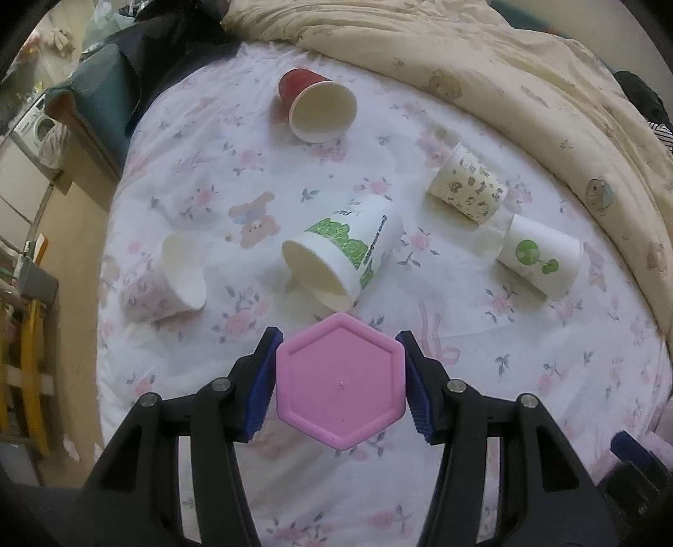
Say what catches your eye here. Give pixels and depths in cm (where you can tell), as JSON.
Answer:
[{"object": "cream bear-print duvet", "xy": [504, 75]}, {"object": "pink hexagonal cup", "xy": [340, 385], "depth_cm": 8.6}, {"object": "bear-print cup", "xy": [467, 189], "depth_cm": 22.2}, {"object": "red cup", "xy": [316, 103], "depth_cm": 26.0}, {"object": "green-leaf cup", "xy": [345, 252], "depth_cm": 17.0}, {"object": "green-tree cup", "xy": [538, 256], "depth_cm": 18.6}]

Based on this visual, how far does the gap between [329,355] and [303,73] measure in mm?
353

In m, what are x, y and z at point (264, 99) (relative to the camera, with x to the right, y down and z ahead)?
(-0.117, -0.272, 0.335)

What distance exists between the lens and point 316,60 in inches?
16.14

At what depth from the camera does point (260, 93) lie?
1.122 feet

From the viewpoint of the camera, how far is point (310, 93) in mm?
243

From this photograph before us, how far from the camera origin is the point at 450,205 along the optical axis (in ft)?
0.860

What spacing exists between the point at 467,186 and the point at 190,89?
1.713 feet

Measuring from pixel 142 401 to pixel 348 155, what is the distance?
0.307 metres

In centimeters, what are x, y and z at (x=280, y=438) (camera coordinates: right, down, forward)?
(-4.6, 13.5, 17.3)

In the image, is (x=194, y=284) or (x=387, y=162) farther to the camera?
(x=387, y=162)

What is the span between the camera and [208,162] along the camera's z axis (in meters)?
0.283

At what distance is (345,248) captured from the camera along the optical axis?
0.560ft

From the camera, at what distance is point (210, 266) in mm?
233

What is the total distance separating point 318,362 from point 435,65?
43.9 centimetres

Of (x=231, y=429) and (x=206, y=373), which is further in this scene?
(x=206, y=373)

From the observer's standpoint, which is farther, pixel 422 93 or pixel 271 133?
pixel 422 93

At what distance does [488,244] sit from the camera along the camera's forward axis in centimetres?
24.3
